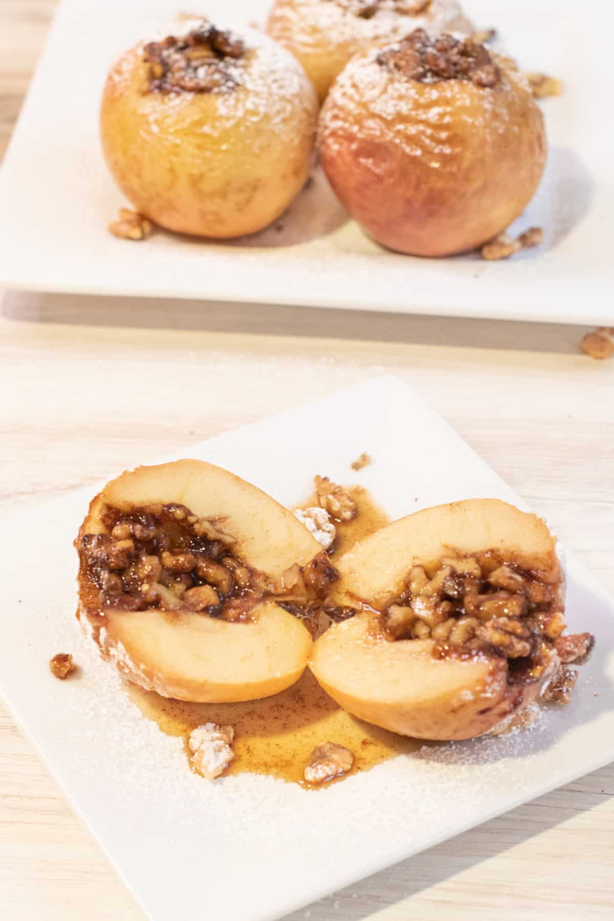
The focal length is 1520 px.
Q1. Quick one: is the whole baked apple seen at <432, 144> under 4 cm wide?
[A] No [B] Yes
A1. [A]

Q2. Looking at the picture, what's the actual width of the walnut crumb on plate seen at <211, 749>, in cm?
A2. 1.2 cm

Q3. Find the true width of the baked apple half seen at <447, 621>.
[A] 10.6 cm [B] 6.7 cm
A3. [B]

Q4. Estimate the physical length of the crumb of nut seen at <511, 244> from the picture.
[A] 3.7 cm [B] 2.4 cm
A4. [B]

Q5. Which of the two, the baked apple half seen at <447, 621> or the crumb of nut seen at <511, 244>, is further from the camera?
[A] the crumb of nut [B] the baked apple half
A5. [A]

